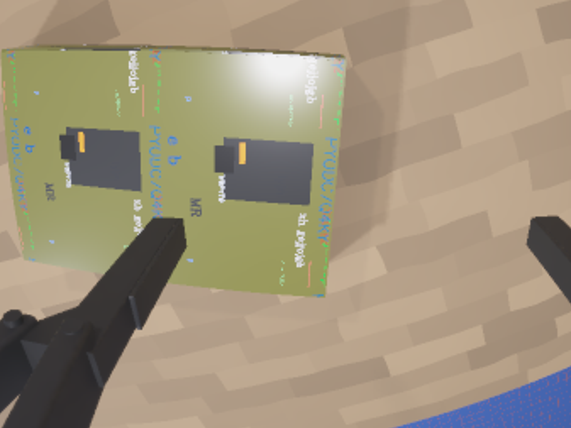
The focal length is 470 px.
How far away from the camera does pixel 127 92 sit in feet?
0.696

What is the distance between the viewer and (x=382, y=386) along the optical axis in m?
0.312

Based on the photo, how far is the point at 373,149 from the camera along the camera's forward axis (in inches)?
9.68

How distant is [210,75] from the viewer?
20.6 centimetres

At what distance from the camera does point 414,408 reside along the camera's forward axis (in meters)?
0.321

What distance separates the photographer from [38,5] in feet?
0.741

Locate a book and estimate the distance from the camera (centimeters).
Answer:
(177, 158), 22.3 centimeters
